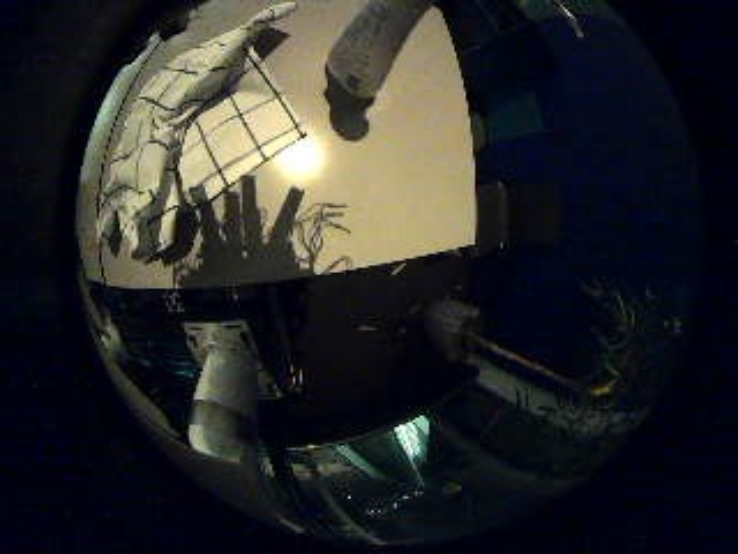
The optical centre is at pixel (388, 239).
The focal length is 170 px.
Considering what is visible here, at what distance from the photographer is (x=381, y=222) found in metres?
0.258

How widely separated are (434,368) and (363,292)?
1139 millimetres

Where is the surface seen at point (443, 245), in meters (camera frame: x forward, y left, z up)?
(0.327, -0.102, -0.029)

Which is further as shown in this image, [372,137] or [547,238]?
[547,238]

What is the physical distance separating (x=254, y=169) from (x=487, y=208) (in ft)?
3.577

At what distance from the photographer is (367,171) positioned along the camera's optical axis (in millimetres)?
241

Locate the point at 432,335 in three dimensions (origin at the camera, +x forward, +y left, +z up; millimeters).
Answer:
(1201, -319, -821)

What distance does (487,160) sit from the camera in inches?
46.63

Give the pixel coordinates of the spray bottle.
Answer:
(372, 45)

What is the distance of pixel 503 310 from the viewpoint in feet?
4.216

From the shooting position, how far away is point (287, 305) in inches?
26.12

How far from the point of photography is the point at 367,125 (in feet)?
0.772

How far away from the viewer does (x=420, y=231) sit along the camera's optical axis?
296 millimetres

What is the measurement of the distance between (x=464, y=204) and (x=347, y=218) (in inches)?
9.87

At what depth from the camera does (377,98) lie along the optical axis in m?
0.238

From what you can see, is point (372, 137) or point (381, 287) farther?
point (381, 287)

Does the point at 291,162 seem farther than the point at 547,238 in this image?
No

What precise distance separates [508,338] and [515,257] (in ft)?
2.573
